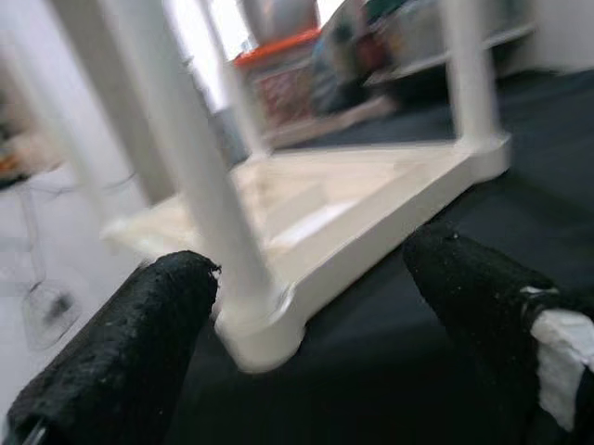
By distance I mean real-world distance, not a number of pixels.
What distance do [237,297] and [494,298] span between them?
196 millimetres

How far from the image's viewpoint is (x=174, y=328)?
78 mm

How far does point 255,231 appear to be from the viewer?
24.8 centimetres

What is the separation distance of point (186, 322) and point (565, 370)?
0.070 meters

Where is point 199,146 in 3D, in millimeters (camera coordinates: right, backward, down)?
(-59, -218, -43)

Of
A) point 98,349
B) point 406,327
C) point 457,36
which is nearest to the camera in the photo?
point 98,349

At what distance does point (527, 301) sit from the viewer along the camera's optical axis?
0.064 metres

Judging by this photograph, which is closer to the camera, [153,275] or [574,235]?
[153,275]

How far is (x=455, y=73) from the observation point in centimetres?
42.4

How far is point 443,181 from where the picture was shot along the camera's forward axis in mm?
399

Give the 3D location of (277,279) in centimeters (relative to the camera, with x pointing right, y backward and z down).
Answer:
(-1.6, -26.3, 4.0)

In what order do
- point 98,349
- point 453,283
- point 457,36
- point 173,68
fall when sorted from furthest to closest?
point 457,36 > point 173,68 > point 453,283 > point 98,349

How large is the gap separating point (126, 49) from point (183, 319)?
0.581 ft

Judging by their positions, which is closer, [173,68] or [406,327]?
[173,68]

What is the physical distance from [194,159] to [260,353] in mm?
138

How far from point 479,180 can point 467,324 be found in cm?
40.8

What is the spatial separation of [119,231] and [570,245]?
595mm

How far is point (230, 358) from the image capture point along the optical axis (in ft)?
0.919

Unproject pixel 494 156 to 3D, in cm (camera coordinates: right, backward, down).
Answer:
(22.0, -43.1, -7.6)

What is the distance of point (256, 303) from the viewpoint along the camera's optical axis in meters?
0.250

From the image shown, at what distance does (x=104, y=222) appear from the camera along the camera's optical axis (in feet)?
2.053

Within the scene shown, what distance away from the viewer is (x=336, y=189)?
0.520 metres

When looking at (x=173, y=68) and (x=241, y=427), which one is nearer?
(x=173, y=68)
